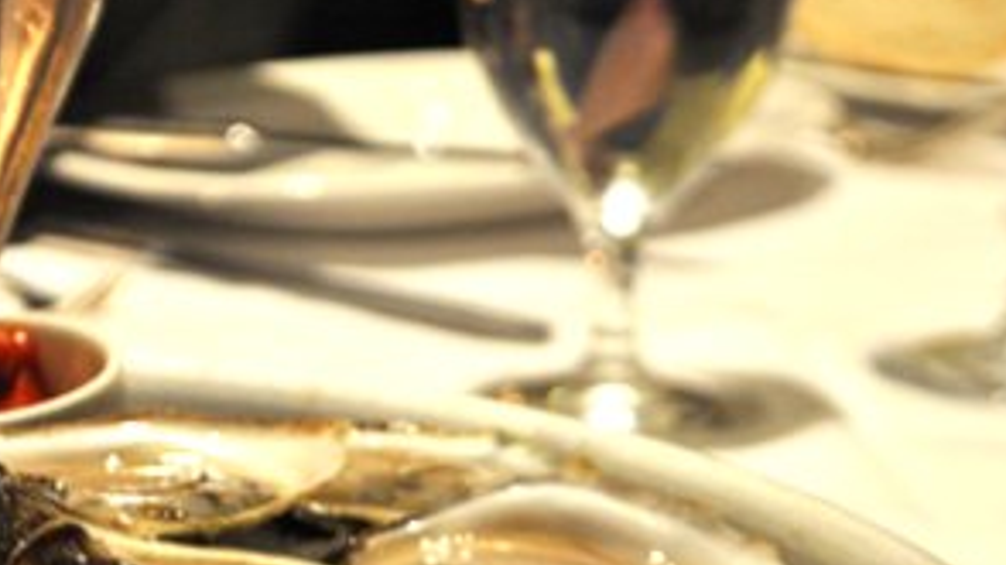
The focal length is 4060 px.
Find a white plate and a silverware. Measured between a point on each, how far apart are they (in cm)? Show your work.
White plate: at (340, 172), depth ≈ 121.3 cm
Silverware: at (200, 142), depth ≈ 123.8 cm
Difference in the image plane ≈ 4.4 cm
Depth difference = 123.8 − 121.3 = 2.5 cm
Straight-line distance = √(difference in the image plane² + depth difference²) = √(4.4² + 2.5²) = 5.1 cm
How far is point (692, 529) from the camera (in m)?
0.781
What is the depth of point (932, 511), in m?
0.986
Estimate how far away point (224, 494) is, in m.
0.780
